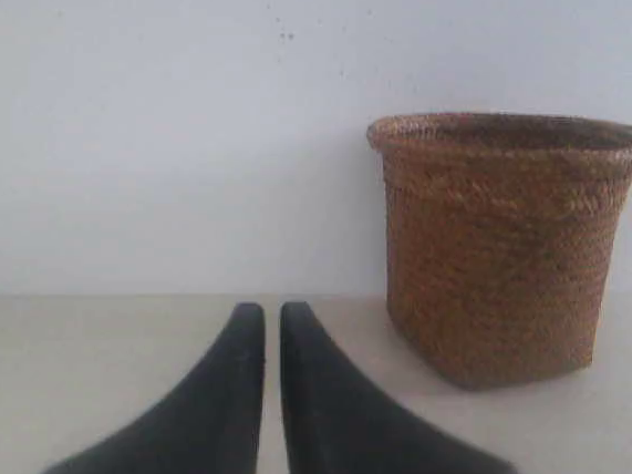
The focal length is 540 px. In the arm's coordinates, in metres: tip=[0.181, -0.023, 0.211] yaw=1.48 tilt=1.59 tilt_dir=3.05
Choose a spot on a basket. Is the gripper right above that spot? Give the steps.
Basket: at (499, 244)
Spot straight below the gripper: below the image
Offset right in the image ≈ 0.195 m
Offset up in the image ≈ 0.330 m
Image right, in the arm's axes = (cos(yaw), sin(yaw)) = (cos(1.48), sin(1.48)) = (0.091, 0.996)
Image up, in the arm's axes = (-sin(yaw), cos(yaw)) = (-0.996, 0.091)
Move = offset right × image right + offset up × image up = 0.195 × (0.091, 0.996) + 0.330 × (-0.996, 0.091) = (-0.311, 0.224) m
New position = tip + move = (0.181, -0.023) + (-0.311, 0.224) = (-0.130, 0.201) m
Length of the move = √((-0.311)² + 0.224²) = 0.383 m
Lined up (within 0.02 m)? 0.383 ≥ 0.02, so no
